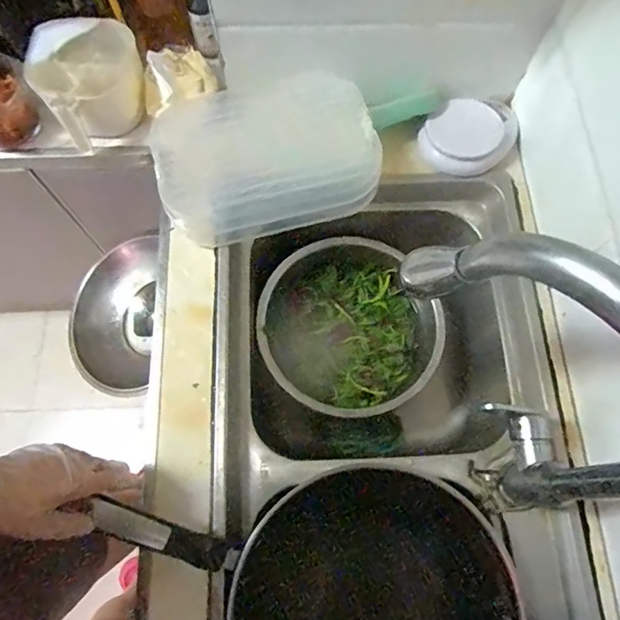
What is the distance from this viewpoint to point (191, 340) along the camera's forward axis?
64.9cm

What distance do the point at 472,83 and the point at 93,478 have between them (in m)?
0.720

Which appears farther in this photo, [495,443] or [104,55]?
[104,55]

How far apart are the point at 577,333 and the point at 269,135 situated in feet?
1.579

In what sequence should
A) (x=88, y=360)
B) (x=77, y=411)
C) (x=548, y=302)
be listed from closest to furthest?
(x=548, y=302), (x=88, y=360), (x=77, y=411)

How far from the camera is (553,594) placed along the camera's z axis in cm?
55.9

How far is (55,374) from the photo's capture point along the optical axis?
55.13 inches

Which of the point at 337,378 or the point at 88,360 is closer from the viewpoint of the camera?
the point at 337,378

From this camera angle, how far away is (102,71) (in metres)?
0.716

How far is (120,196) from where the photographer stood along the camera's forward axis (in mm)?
1349

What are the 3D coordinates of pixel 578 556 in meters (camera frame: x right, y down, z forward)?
(0.310, 0.285, 0.573)

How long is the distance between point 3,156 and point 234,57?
390 millimetres

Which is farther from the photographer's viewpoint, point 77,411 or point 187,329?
point 77,411

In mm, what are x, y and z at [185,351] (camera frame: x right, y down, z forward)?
(-161, 54, 643)

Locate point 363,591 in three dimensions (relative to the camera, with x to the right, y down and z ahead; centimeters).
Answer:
(6.4, 33.7, 59.5)

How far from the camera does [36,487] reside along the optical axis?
0.446m

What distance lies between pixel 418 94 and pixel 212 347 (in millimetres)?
452

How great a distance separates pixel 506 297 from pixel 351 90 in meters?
0.351

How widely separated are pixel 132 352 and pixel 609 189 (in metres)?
0.905

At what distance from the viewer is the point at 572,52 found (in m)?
0.611

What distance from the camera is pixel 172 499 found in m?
0.590

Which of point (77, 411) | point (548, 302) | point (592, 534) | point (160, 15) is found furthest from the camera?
point (77, 411)

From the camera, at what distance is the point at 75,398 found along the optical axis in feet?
4.626
